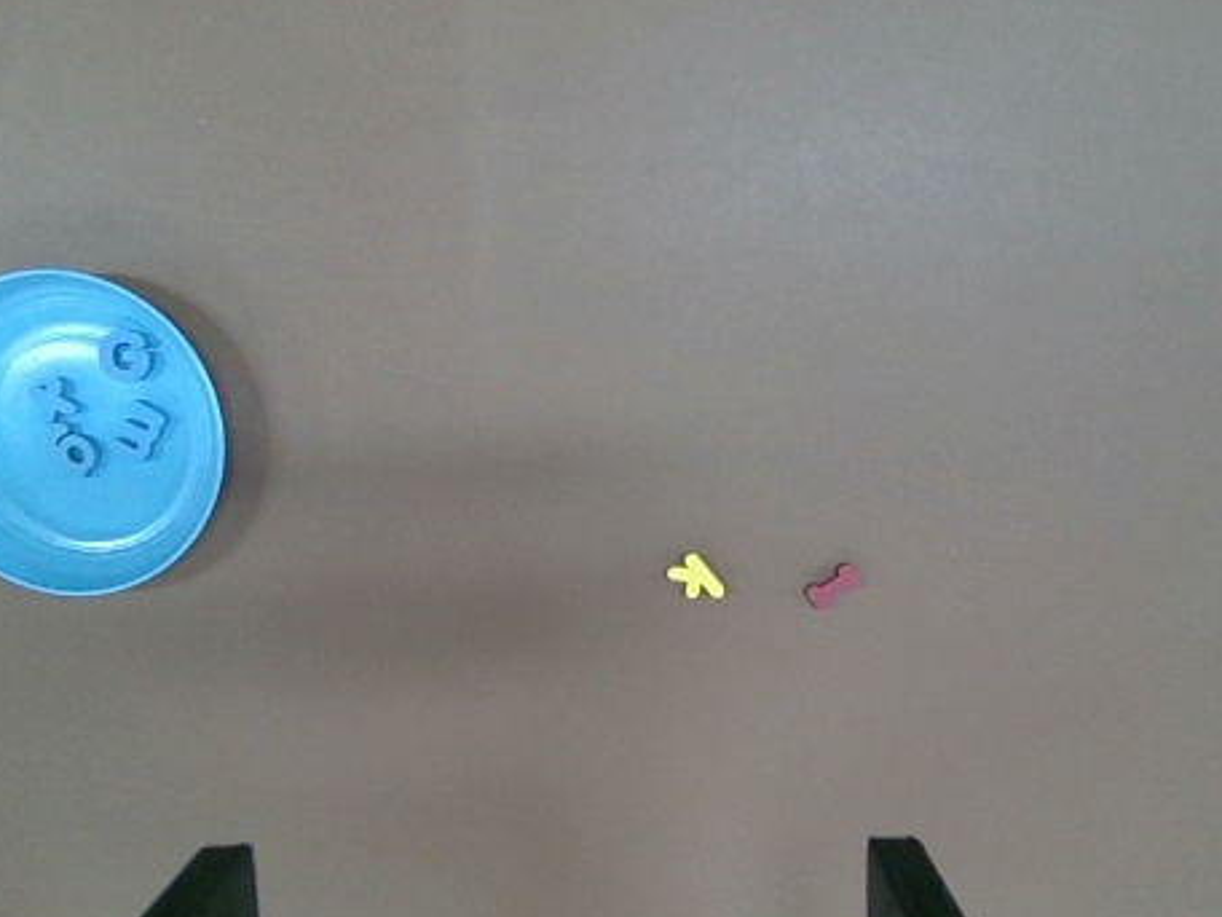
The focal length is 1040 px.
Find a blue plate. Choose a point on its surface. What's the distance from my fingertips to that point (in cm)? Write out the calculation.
Where the fingertips would meet: at (562, 859), depth ≈ 16.4 cm
Blue plate: at (62, 424), depth ≈ 63.4 cm
Forward = object depth − fingertip depth = 63.4 − 16.4 = 47.0 cm
Right of the fingertips ≈ -33.8 cm
Down from the fingertips ≈ -9.5 cm
Total distance = √(forward² + right² + down²) = √(47.0² + (-33.8)² + (-9.5)²) = 58.7 cm
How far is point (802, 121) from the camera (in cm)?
59.7
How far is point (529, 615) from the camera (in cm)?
65.8
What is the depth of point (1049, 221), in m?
0.603
